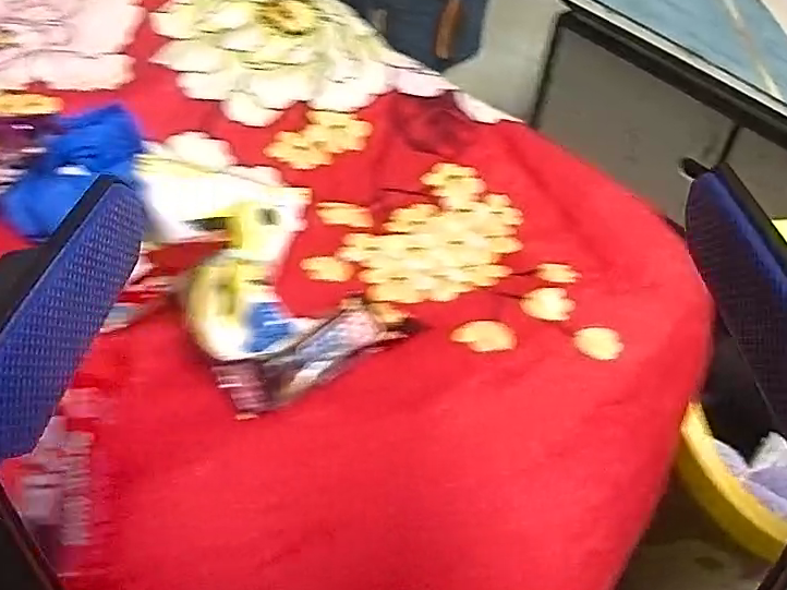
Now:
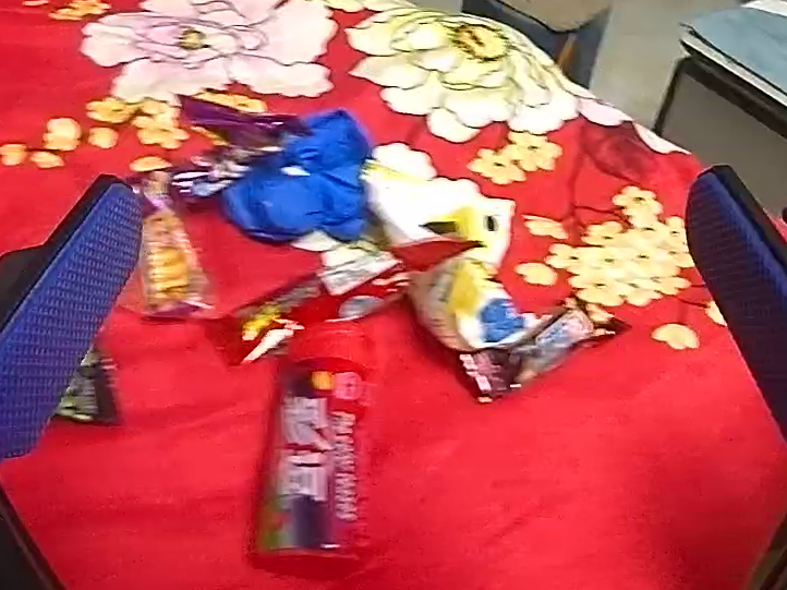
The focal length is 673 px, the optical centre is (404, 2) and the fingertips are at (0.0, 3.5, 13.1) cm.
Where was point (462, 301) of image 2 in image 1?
[220, 307]
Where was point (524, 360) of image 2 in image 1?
[285, 372]
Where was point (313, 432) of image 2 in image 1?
[44, 452]
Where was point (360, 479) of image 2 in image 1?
[95, 503]
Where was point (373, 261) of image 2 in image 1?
[139, 263]
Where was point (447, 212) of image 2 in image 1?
[223, 206]
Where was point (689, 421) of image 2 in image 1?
[498, 436]
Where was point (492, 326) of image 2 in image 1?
[257, 333]
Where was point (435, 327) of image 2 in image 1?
[196, 336]
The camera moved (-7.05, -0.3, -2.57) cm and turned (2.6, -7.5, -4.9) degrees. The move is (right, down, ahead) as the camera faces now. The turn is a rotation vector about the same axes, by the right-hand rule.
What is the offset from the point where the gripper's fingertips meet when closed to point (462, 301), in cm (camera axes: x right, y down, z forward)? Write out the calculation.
In image 1: (220, 307)
Lens distortion: too large to triangulate
Depth: about 23.8 cm
Right of the camera: about 2.2 cm
Down from the camera: about 11.4 cm
Offset = (right, down, depth) - fingertips = (2.2, 11.4, 23.8) - (0.0, 3.5, 13.1) = (2.2, 7.9, 10.7) cm
Between the fingers? no
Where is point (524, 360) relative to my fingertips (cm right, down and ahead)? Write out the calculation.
In image 1: (285, 372)
Lens distortion: too large to triangulate
Depth: about 22.8 cm
Right of the camera: about 4.6 cm
Down from the camera: about 13.7 cm
Offset = (right, down, depth) - fingertips = (4.6, 13.7, 22.8) - (0.0, 3.5, 13.1) = (4.6, 10.2, 9.7) cm
Between the fingers? no
